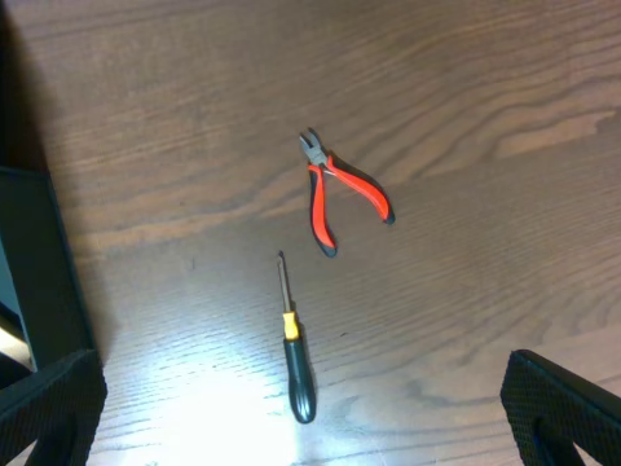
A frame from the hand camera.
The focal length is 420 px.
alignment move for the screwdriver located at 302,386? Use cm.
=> 0.0 cm to the right / 20.6 cm down
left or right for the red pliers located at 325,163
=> right
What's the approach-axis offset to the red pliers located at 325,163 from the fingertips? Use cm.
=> 28.5 cm
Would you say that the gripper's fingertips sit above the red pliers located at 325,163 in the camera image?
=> no
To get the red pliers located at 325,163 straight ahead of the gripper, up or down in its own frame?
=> down
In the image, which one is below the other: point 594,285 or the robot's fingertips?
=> the robot's fingertips
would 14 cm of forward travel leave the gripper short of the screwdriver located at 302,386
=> yes
